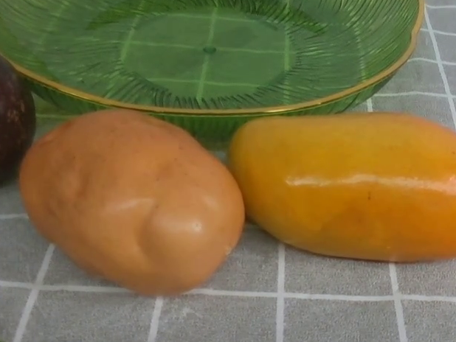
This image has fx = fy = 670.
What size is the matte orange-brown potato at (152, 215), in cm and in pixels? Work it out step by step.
Actual span ≈ 8.6 cm
Opposite edges: (52, 130), (216, 270)
Apparent span = √((216 − 52)² + (270 − 130)²) = 216 px
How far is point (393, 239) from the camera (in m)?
0.273
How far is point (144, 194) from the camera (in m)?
0.235
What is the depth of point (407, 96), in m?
0.393
